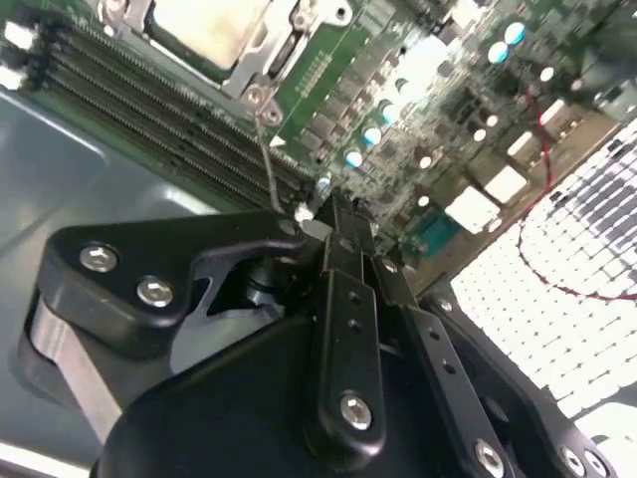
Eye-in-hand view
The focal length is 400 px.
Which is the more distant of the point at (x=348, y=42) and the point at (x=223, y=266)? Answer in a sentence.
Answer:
It would be the point at (x=348, y=42).
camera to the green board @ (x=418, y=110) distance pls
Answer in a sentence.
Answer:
That's 193 mm.
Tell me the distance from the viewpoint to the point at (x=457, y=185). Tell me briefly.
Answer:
194 mm from the camera.
